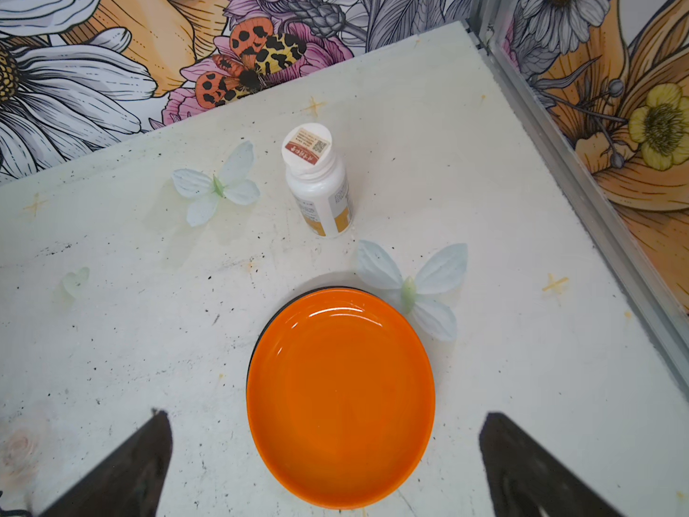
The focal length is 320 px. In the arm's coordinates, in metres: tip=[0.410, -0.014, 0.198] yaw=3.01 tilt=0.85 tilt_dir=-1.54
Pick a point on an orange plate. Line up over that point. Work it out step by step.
Orange plate: at (340, 376)
Where the gripper would land: (363, 400)
Gap right in the image ≈ -0.019 m
Gap up in the image ≈ 0.017 m
Image right, in the arm's axes = (cos(yaw), sin(yaw)) = (cos(3.01), sin(3.01)) = (-0.991, 0.131)
Image up, in the arm's axes = (-sin(yaw), cos(yaw)) = (-0.131, -0.991)
Move = gap right · image right + gap up · image up = -0.019 · (-0.991, 0.131) + 0.017 · (-0.131, -0.991) = (0.017, -0.019) m
Target = tip + move = (0.410, -0.014) + (0.017, -0.019) = (0.427, -0.033) m
Distance to move = √(0.017² + (-0.019)²) = 0.025 m
Lined up already (within 0.02 m)? 0.025 ≥ 0.02, so no
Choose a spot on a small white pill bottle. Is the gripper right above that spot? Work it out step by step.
Small white pill bottle: at (315, 168)
Where the gripper would land: (363, 400)
Gap right in the image ≈ -0.022 m
Gap up in the image ≈ 0.147 m
Image right, in the arm's axes = (cos(yaw), sin(yaw)) = (cos(3.01), sin(3.01)) = (-0.991, 0.131)
Image up, in the arm's axes = (-sin(yaw), cos(yaw)) = (-0.131, -0.991)
Move = gap right · image right + gap up · image up = -0.022 · (-0.991, 0.131) + 0.147 · (-0.131, -0.991) = (0.003, -0.149) m
Target = tip + move = (0.410, -0.014) + (0.003, -0.149) = (0.413, -0.163) m
Distance to move = √(0.003² + (-0.149)²) = 0.149 m
Lined up (within 0.02 m)? 0.149 ≥ 0.02, so no
